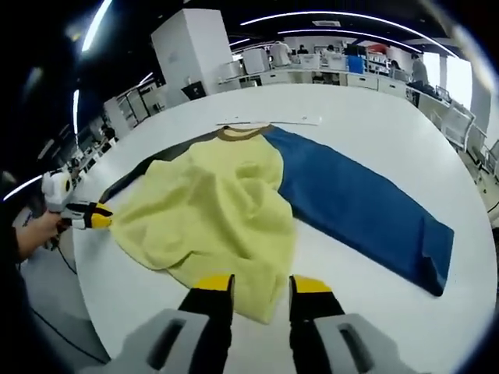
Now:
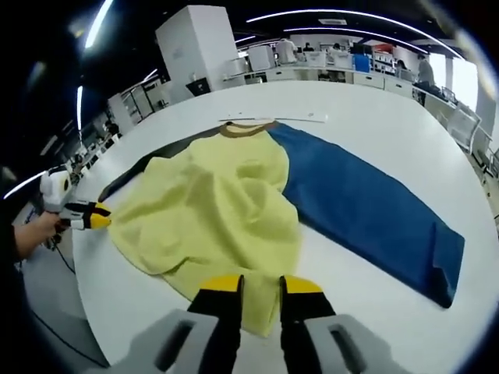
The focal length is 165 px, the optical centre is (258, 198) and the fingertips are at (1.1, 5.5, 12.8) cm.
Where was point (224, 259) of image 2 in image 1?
[227, 253]
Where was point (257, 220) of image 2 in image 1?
[255, 216]
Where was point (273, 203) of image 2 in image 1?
[269, 201]
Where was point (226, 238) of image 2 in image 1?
[228, 233]
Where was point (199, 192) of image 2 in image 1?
[201, 193]
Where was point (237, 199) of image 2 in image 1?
[238, 197]
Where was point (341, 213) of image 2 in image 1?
[332, 209]
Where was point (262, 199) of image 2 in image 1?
[260, 198]
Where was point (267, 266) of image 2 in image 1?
[266, 256]
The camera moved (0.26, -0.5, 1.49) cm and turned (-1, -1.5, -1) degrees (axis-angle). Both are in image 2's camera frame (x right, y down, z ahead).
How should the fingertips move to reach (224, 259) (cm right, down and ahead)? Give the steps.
In image 1: (227, 253)
Lens distortion: too large to triangulate
Depth by eye ≈ 14.6 cm
Right of the camera ≈ -3.2 cm
Down from the camera ≈ 5.8 cm
From the fingertips = (right, down, depth) - fingertips = (-3.2, 5.8, 14.6) - (1.1, 5.5, 12.8) = (-4.3, 0.3, 1.8) cm
Between the fingers? no
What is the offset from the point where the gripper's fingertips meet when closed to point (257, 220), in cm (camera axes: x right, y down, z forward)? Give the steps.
In image 1: (255, 216)
Lens distortion: small
Without the rotation = (255, 216) rotated by (1, 1.5, 1) degrees = (259, 213)
Shift in y = 213 - 220 = -7 px, too small to triangulate
Depth by eye ≈ 15.8 cm
Right of the camera = (x - centre x) × depth / focal length = (257 - 258) × 15.8 / 165 = -0.1 cm
Down from the camera = (y - centre y) × depth / focal length = (220 - 198) × 15.8 / 165 = 2.1 cm
From the fingertips = (right, down, depth) - fingertips = (-0.1, 2.1, 15.8) - (1.1, 5.5, 12.8) = (-1.2, -3.4, 3.0) cm
Between the fingers? no
